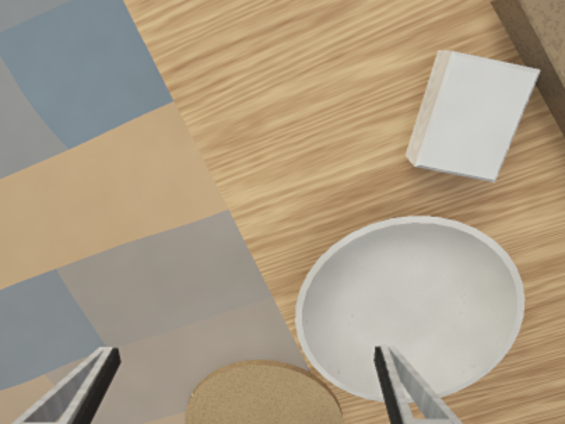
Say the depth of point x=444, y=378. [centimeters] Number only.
20.0

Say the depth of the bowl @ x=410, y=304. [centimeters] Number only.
19.9

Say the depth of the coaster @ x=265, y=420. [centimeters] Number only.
23.5

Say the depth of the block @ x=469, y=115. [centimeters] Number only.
14.8

